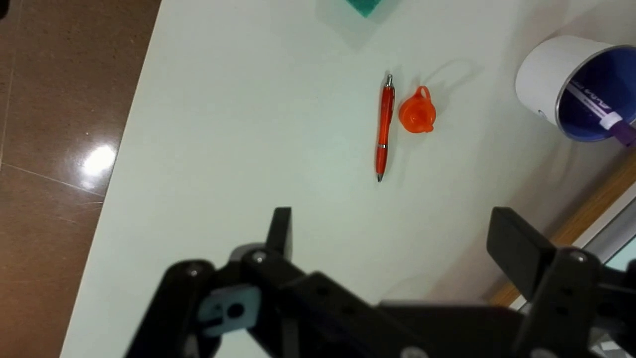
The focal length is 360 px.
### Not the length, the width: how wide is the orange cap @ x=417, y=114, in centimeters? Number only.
4.2

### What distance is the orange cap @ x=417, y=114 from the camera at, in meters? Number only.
0.423

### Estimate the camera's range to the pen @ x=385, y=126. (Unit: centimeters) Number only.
43.2

